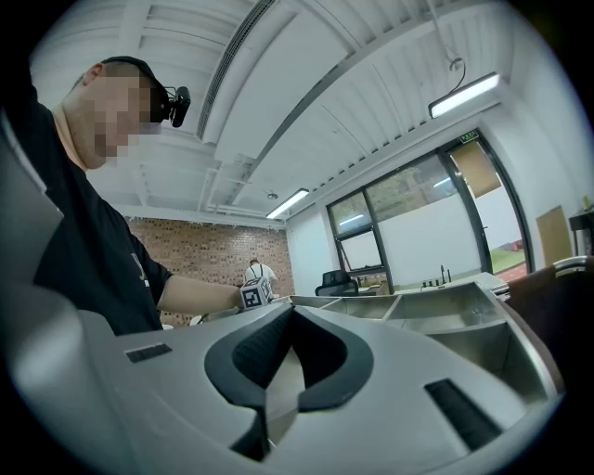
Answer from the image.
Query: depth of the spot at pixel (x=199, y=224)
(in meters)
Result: 2.859
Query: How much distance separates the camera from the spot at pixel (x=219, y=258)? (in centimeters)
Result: 291.5
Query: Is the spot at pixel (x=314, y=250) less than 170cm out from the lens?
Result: No.
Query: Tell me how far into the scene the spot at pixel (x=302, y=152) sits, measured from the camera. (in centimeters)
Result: 193.7
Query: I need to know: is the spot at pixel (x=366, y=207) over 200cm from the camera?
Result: Yes.
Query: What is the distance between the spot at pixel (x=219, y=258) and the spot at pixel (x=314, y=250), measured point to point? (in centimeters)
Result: 218.4
